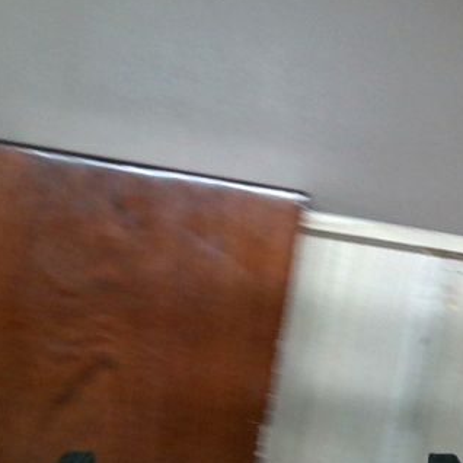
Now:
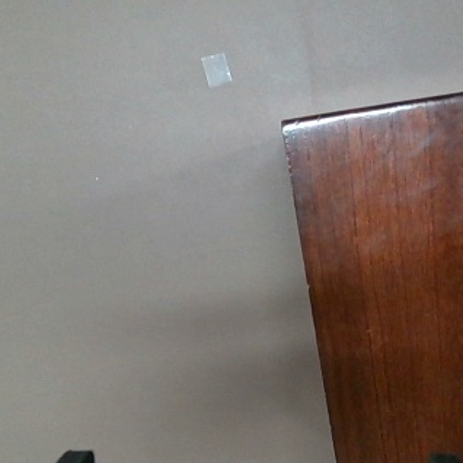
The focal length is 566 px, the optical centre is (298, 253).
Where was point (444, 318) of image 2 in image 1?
out of view
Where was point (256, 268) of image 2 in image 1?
out of view
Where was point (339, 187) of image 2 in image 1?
out of view
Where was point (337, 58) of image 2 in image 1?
[98, 78]
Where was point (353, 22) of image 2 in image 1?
[126, 46]
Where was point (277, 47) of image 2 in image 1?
[37, 44]
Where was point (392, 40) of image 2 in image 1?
[163, 79]
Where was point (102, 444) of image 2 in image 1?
out of view
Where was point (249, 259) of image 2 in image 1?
out of view
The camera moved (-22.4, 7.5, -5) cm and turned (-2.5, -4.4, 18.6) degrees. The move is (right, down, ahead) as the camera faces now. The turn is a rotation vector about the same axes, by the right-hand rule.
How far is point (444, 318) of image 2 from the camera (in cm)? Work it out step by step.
Same point in image 1: out of view, so can't triangulate
Depth by eye ~ 39.1 cm
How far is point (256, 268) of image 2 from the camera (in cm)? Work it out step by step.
Same point in image 1: out of view, so can't triangulate
Depth by eye ~ 59.8 cm
